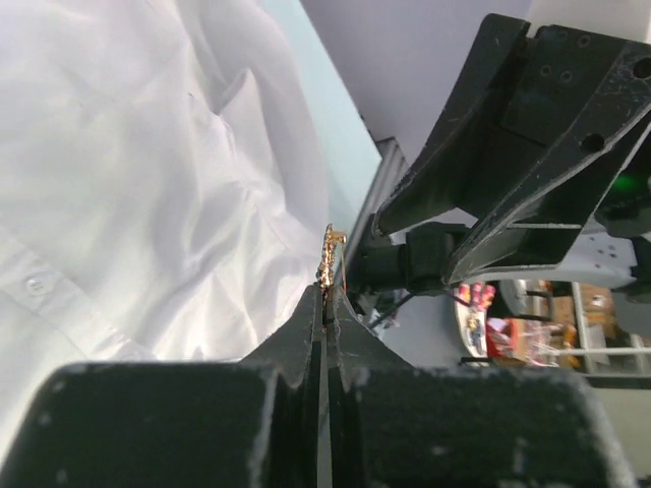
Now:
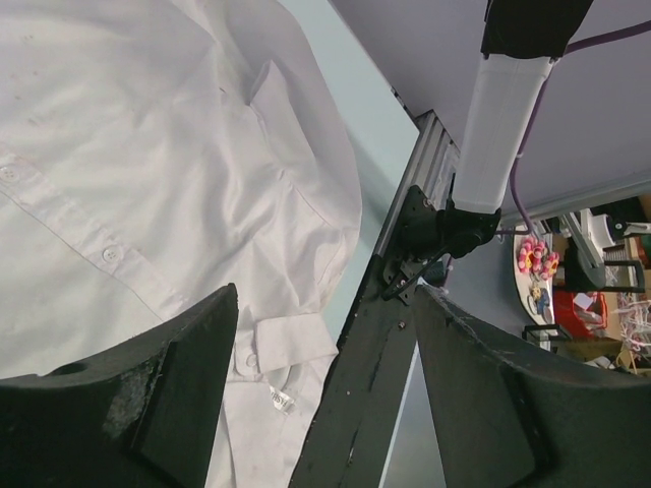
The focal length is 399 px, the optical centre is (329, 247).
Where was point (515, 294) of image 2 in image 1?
[455, 326]
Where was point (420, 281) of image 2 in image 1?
[374, 313]
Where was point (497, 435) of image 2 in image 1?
on the gripper
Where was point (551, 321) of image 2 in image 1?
[484, 353]
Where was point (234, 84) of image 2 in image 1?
[203, 89]
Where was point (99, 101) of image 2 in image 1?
[36, 89]
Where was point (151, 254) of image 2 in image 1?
[88, 285]
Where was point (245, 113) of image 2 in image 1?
[214, 123]
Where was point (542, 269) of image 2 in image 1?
[479, 302]
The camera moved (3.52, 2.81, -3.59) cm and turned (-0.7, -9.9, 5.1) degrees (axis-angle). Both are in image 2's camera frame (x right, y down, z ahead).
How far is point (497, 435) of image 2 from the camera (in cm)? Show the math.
Same point in image 1: it moves with the camera, so can't triangulate
Depth ≈ 7.8 cm
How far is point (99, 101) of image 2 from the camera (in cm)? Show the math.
Same point in image 1: (36, 89)
Lens distortion: small
With the camera's turn undone = (36, 89) rotated by (0.7, 9.9, -5.1) degrees = (119, 121)
Parallax in x = 119 − 99 = 20 px
Pixels from centre = 119 − 329 = -210 px
Depth = (focal length × move right − pixels from centre × move ahead) ÷ parallax = (399 × 3.52 − (-210) × (-3.59)) ÷ 20 = (1404.48 − 753.9) ÷ 20 = 650.58 ÷ 20 = 32.5 cm
